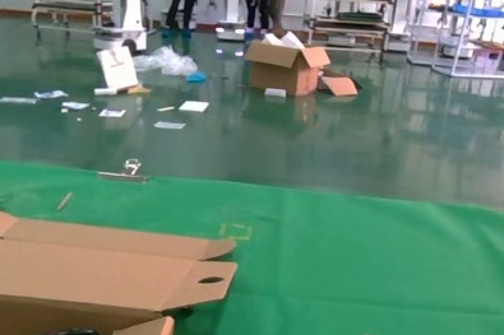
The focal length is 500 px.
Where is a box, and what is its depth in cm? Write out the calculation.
Pixel: (280, 66)
Edge pixels: (250, 66), (318, 72)
Apparent size = √((318 − 250)² + (72 − 66)²) = 68 px
Real size ≈ 56.8 cm
Distance = focal length × real size ÷ apparent size = 500 × 56.8 ÷ 68 = 417.6 cm
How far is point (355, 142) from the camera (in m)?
3.258
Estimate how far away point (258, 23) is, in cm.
569.3
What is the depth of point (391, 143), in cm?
326.9
